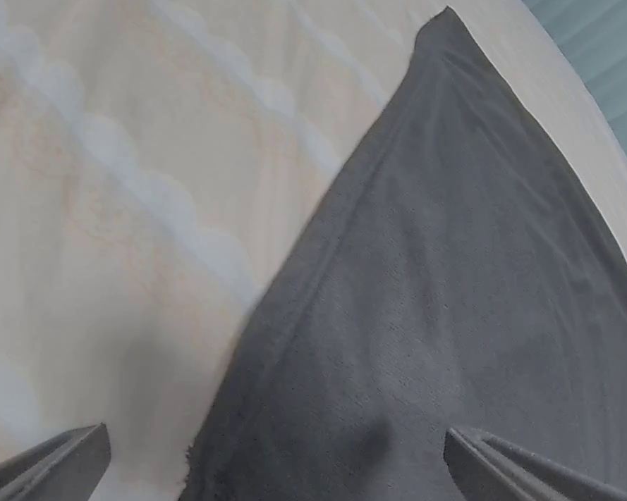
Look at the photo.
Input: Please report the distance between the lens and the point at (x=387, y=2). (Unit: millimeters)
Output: It's 275 mm away.
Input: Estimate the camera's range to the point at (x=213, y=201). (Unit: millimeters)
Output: The depth is 125 mm.
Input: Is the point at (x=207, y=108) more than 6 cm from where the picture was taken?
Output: yes
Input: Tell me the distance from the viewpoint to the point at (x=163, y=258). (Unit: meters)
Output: It's about 0.108 m away.
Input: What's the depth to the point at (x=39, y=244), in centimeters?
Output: 8.7 cm.
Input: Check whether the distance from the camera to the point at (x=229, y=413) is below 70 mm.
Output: no
